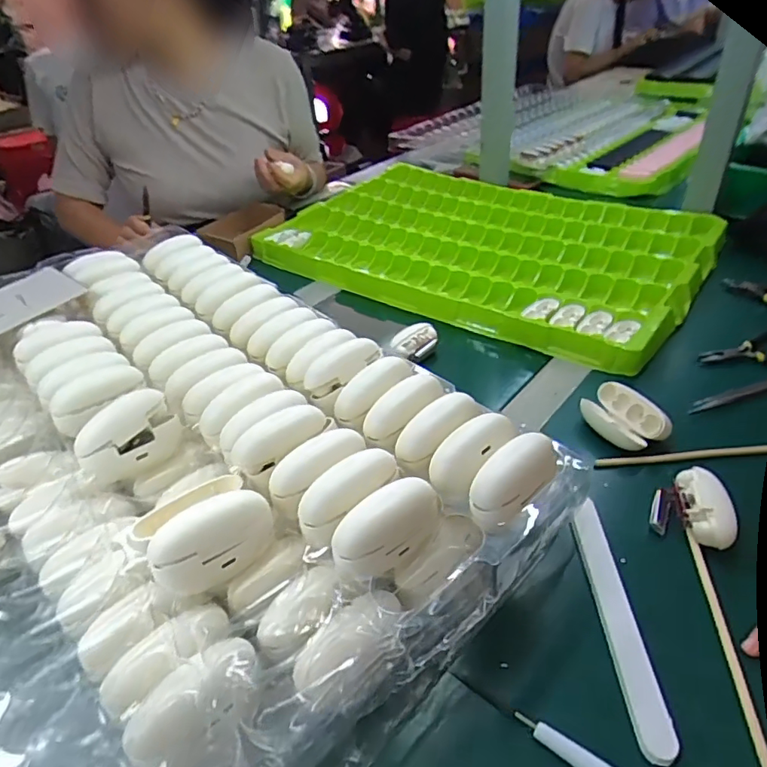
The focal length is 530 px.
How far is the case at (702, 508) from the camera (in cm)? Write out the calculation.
Endpoints: (693, 466), (721, 550)
True span ≈ 6.5 cm
Apparent span = sqrt((721 - 693)^2 + (550 - 466)^2) = 89 px
Distance = focal length * true span / apparent span = 530 * 6.5 / 89 = 38.7 cm
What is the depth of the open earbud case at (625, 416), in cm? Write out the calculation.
Endpoints: (598, 388), (667, 439)
True span ≈ 7.5 cm
Apparent span = sqrt((667 - 598)^2 + (439 - 388)^2) = 86 px
Distance = focal length * true span / apparent span = 530 * 7.5 / 86 = 46.2 cm
